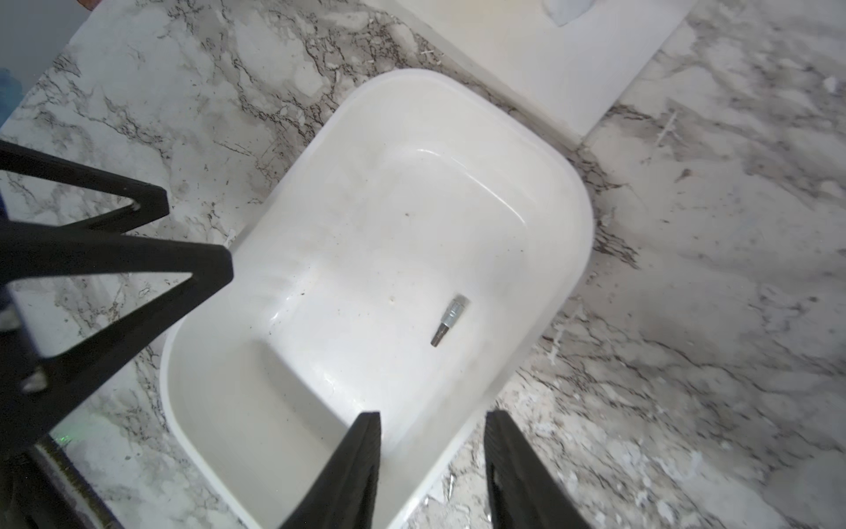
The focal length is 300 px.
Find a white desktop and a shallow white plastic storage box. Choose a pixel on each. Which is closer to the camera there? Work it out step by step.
White desktop: at (709, 298), depth ≈ 19.9 cm
Shallow white plastic storage box: at (572, 206), depth ≈ 16.0 cm
Comparison: 16.0 < 19.9
Closer to the camera: shallow white plastic storage box
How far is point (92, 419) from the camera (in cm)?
23.9
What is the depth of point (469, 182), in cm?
22.4
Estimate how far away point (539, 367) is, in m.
0.205
